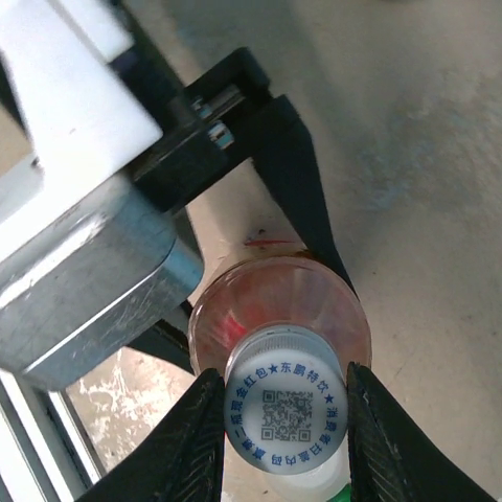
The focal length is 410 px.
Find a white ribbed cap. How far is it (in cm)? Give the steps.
Location: (286, 397)
Endpoints: (285, 325), (285, 474)
Size in the image = 474 - 325 = 149 px
Actual size: about 3.3 cm
Distance = focal length * actual size / size in the image = 410 * 3.3 / 149 = 9.1 cm
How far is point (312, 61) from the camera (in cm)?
27.9
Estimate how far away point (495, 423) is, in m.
0.28
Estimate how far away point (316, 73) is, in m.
0.28
